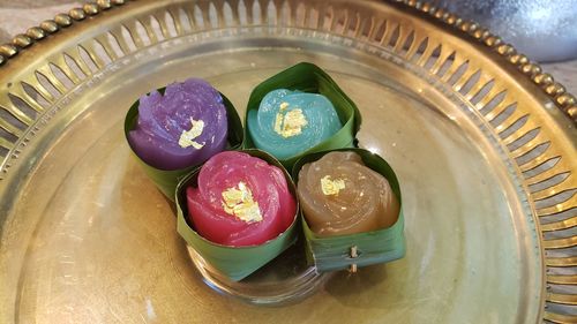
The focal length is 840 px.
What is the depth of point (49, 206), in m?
0.351
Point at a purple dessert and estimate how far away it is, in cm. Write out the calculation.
Location: (180, 126)
Opposite edges: (134, 151), (222, 102)
Apparent span = √((222 - 134)² + (151 - 102)²) = 101 px
Physical span ≈ 4.0 cm
Distance = focal length · physical span / apparent span = 840 · 4.0 / 101 = 33.3 cm
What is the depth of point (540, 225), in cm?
35.4
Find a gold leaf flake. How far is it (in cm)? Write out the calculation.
Location: (241, 203)
Opposite edges: (226, 189), (259, 220)
Apparent span = √((259 - 226)² + (220 - 189)²) = 45 px
Physical span ≈ 1.7 cm
Distance = focal length · physical span / apparent span = 840 · 1.7 / 45 = 31.7 cm
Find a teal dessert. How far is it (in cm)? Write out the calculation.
Location: (292, 122)
Opposite edges: (248, 129), (337, 114)
Apparent span = √((337 - 248)² + (129 - 114)²) = 90 px
Physical span ≈ 3.7 cm
Distance = focal length · physical span / apparent span = 840 · 3.7 / 90 = 34.5 cm
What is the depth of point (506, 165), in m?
0.371
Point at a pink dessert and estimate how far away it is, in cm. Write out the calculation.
Location: (240, 201)
Opposite edges: (186, 193), (296, 208)
Apparent span = √((296 - 186)² + (208 - 193)²) = 111 px
Physical span ≈ 4.2 cm
Distance = focal length · physical span / apparent span = 840 · 4.2 / 111 = 31.8 cm
